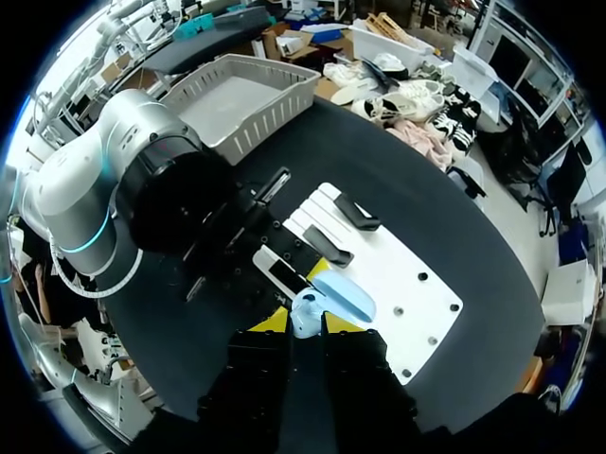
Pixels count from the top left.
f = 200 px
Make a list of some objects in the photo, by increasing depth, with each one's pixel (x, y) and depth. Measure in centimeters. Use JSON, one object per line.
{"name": "black handle", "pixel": [342, 258], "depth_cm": 23.3}
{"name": "white board", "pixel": [416, 309], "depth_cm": 23.8}
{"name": "black handle", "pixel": [361, 221], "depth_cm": 25.2}
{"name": "gray plastic basket", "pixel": [234, 102], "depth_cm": 37.7}
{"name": "pink cloth", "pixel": [418, 138], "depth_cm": 51.5}
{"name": "white sneaker", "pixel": [393, 106], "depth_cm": 52.2}
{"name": "black sneaker", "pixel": [442, 126], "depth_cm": 55.1}
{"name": "white sneaker", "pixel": [411, 89], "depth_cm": 56.4}
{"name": "white sneaker", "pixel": [426, 107], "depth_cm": 57.4}
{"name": "white sneaker", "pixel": [343, 76], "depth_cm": 65.2}
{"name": "black handle", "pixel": [472, 189], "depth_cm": 83.9}

